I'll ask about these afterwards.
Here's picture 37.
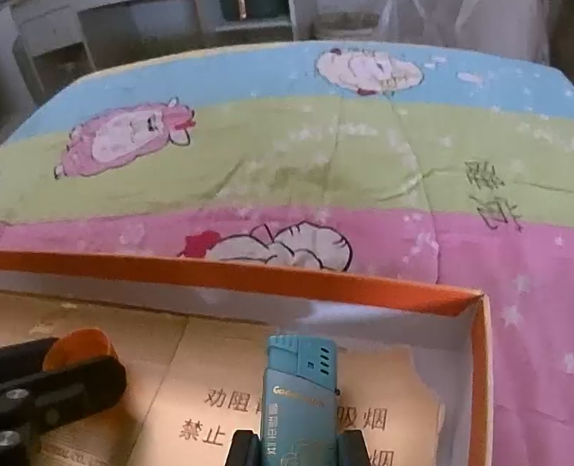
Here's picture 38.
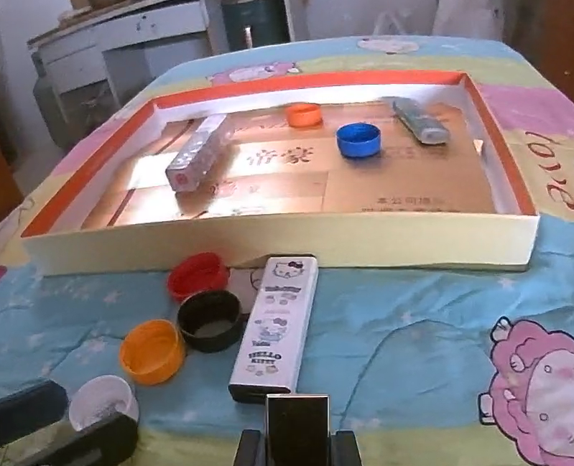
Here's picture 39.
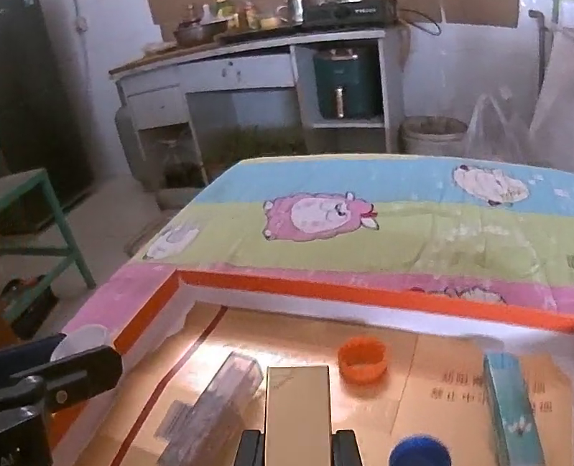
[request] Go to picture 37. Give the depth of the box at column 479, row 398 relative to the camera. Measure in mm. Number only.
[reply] 110
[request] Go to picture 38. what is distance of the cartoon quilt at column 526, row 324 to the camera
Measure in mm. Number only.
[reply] 172
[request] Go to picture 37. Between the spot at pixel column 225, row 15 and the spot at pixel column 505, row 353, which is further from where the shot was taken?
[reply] spot at pixel column 225, row 15
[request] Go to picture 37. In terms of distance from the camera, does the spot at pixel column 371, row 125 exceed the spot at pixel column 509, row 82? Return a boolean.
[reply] False
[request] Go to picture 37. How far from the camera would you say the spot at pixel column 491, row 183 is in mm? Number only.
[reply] 226
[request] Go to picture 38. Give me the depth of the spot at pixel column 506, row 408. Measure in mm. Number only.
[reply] 142
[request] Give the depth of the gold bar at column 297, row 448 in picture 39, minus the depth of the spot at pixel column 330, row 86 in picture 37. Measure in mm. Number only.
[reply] -227
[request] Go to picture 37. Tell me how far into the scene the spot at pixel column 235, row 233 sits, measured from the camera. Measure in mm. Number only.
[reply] 215
